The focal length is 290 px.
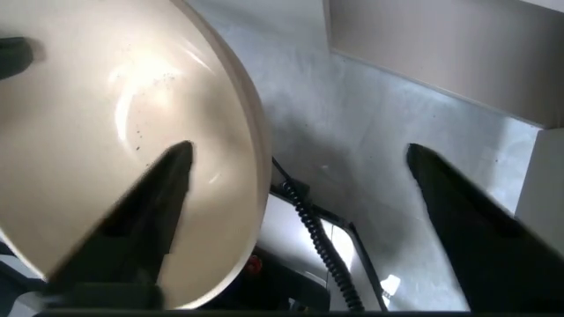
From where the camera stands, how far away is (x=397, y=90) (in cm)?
65.9

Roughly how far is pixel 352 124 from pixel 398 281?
382 millimetres

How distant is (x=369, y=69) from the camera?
0.669 meters

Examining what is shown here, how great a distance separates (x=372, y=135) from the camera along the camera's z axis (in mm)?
672

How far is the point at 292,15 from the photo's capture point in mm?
426

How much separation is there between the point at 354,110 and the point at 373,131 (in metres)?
0.065

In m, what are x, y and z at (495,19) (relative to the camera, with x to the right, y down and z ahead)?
(0.369, -0.236, 0.493)

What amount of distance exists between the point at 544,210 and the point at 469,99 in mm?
212

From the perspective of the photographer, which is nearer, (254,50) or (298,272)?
(298,272)

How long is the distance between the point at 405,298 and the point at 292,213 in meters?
0.421

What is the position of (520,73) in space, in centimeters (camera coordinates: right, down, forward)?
(41.1, -14.4, 49.3)

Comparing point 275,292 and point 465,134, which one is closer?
point 275,292

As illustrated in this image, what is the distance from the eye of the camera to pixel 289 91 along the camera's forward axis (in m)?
0.706

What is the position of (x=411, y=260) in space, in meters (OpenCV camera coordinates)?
(0.301, 0.237, 0.660)

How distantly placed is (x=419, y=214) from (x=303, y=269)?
0.341m

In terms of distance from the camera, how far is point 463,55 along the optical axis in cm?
51.1

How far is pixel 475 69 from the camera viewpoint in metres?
0.510

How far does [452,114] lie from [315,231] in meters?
0.434

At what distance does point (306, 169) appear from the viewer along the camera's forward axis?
0.706 m

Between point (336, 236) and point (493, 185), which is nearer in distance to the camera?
point (336, 236)

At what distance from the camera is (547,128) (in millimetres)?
489
